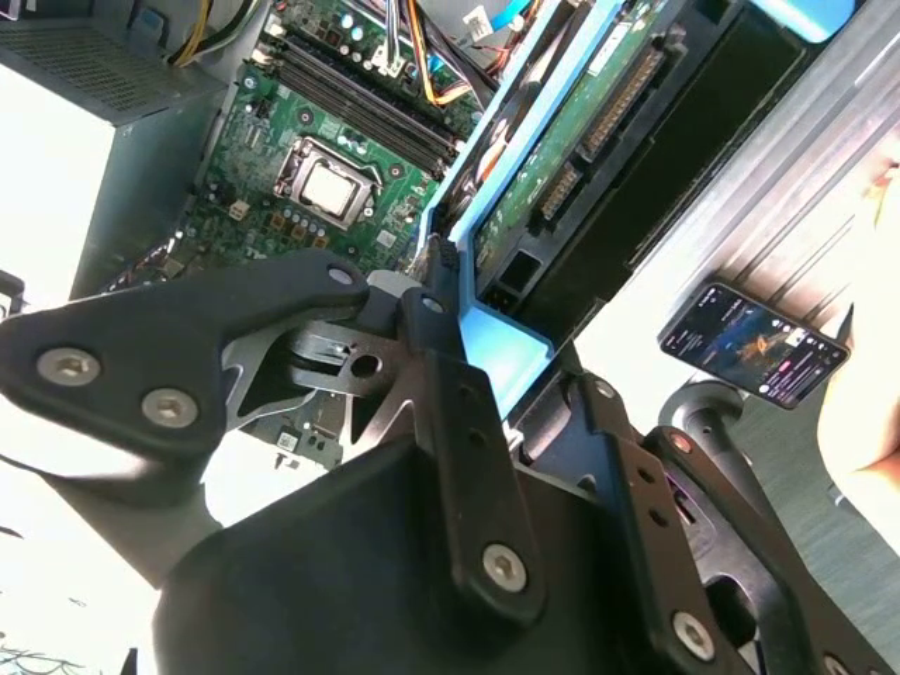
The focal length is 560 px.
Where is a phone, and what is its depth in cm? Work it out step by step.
Location: (723, 333)
Opposite edges: (734, 385), (772, 310)
Size in the image = sqrt((772 - 734)^2 + (385 - 310)^2) = 84 px
Physical size ≈ 7.8 cm
Depth = focal length * physical size / size in the image = 560 * 7.8 / 84 = 52.0 cm
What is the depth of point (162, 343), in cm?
7.5
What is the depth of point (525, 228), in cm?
12.2
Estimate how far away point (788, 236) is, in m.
0.450
